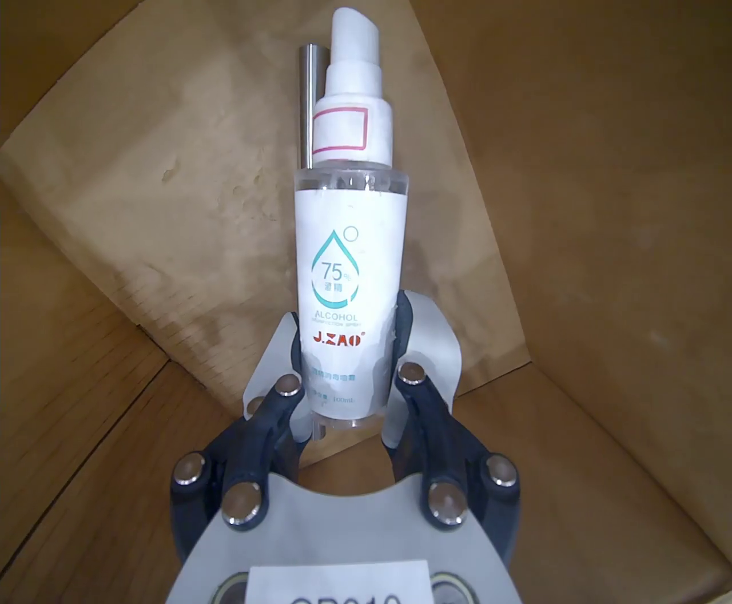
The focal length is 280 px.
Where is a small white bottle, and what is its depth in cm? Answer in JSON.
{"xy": [351, 198], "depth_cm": 8.3}
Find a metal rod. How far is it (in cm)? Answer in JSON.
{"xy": [313, 55], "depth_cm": 11.4}
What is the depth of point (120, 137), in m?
0.131
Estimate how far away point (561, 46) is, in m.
0.064
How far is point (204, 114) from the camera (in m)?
0.131
